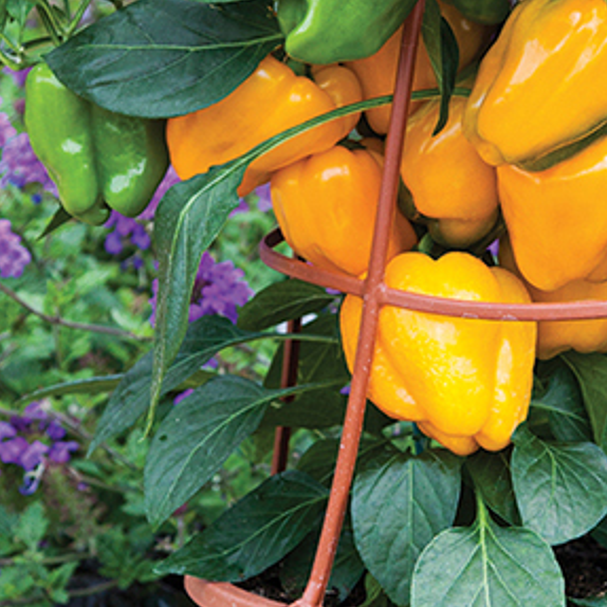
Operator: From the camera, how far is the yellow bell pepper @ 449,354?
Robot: 116.4 centimetres
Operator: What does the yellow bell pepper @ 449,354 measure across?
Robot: 8.8 centimetres
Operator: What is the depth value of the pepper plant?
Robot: 111.4 centimetres
